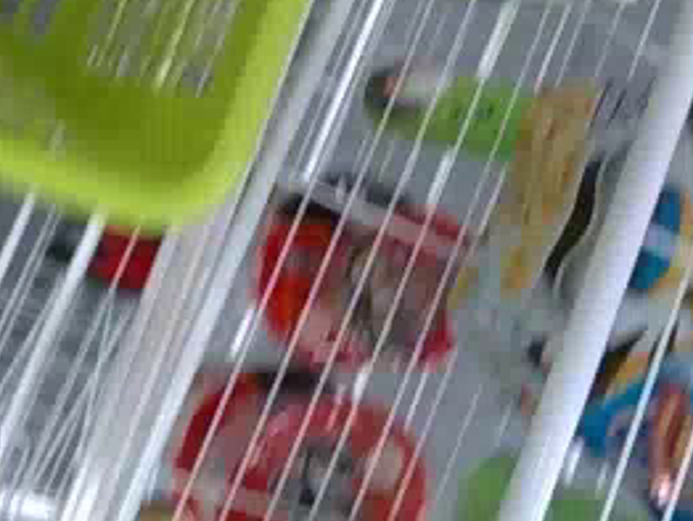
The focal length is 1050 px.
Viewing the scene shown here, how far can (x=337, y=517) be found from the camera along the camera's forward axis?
635 mm

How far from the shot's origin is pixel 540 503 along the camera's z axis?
283mm

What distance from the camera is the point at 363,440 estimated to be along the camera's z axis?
66.7cm

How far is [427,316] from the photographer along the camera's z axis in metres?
0.613

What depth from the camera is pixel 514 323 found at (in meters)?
0.525

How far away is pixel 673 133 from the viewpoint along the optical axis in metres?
0.284

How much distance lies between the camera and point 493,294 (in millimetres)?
542
